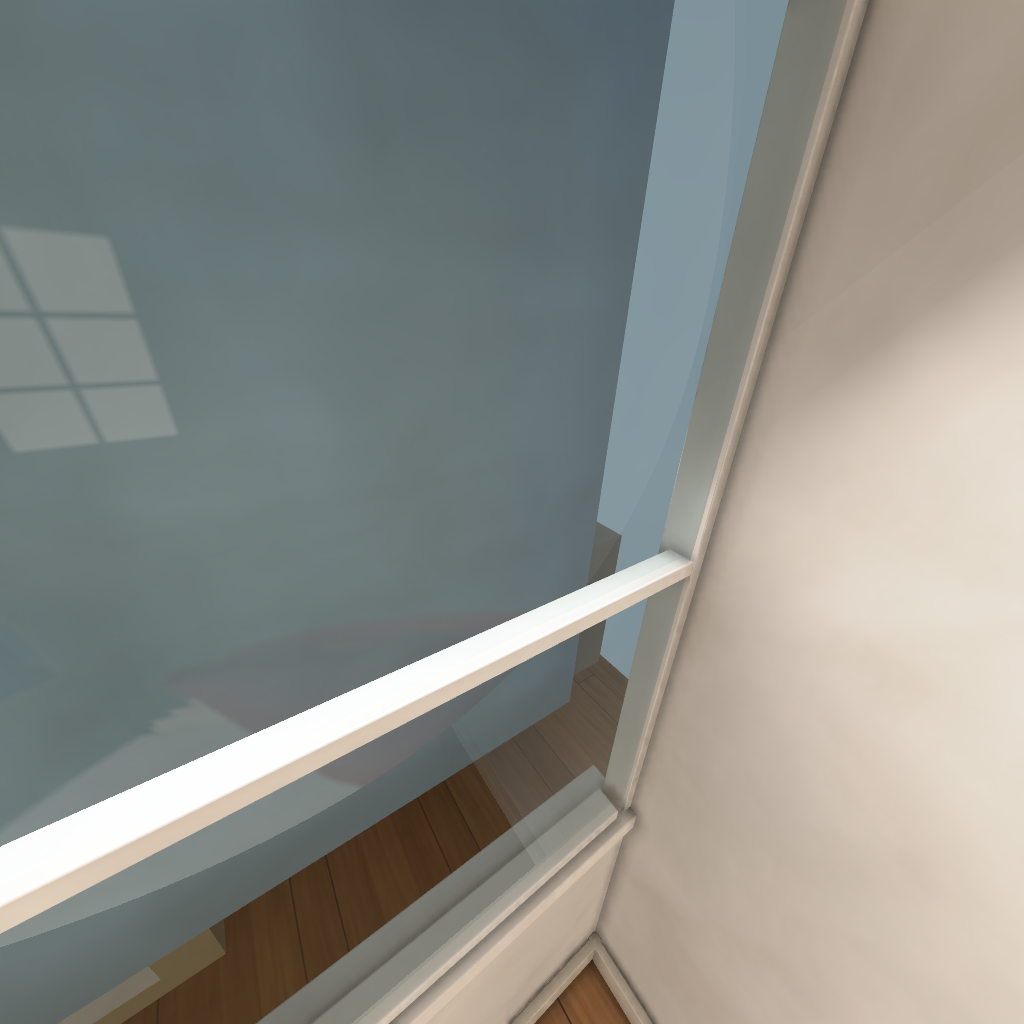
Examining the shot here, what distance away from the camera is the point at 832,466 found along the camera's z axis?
546 millimetres

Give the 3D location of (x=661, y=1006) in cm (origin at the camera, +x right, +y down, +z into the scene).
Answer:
(42.9, 142.0, 118.1)

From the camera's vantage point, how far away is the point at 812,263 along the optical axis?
1.688ft

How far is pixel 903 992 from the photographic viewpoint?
2.048 ft

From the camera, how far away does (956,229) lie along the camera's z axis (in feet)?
1.358

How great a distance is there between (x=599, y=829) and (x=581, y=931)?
0.625 m

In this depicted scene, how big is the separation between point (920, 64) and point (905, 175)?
0.094 meters

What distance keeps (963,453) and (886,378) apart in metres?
0.112

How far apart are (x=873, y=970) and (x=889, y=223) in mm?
1077

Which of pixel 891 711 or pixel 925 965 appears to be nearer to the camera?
pixel 891 711

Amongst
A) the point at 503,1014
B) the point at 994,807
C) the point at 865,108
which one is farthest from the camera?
the point at 503,1014

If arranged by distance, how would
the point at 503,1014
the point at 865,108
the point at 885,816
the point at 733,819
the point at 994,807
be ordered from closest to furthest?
the point at 865,108 → the point at 994,807 → the point at 885,816 → the point at 733,819 → the point at 503,1014

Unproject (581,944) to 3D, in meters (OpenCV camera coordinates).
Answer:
(0.233, 1.451, 1.380)

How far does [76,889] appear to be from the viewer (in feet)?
1.040

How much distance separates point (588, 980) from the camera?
4.471 feet

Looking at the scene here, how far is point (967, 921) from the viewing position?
1.764 ft

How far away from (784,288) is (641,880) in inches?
55.98

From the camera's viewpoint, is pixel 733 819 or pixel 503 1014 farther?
pixel 503 1014

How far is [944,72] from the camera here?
0.398 m

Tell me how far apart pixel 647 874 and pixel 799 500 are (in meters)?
1.102

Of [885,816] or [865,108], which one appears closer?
[865,108]

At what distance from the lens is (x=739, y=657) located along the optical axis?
723 mm

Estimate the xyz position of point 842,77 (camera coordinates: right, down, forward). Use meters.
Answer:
(0.362, -0.475, 0.450)
